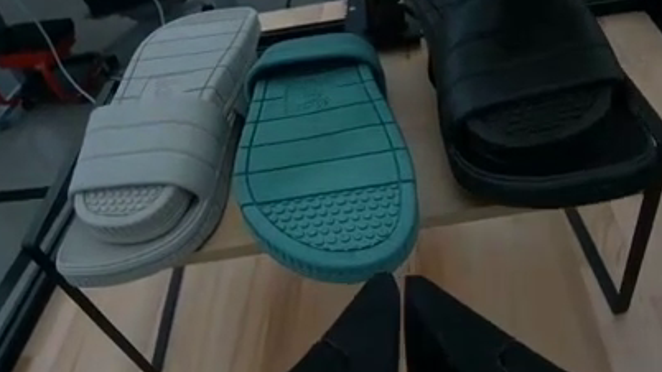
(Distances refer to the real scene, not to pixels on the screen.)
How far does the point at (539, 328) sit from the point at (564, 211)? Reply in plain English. Approximately 0.140 meters.
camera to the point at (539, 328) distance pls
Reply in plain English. The point at (539, 328) sits about 0.434 meters away.
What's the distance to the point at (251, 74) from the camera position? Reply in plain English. The depth is 0.401 meters.
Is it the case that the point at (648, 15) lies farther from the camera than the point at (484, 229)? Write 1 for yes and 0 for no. 1
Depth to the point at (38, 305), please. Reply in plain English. Approximately 0.568 meters.
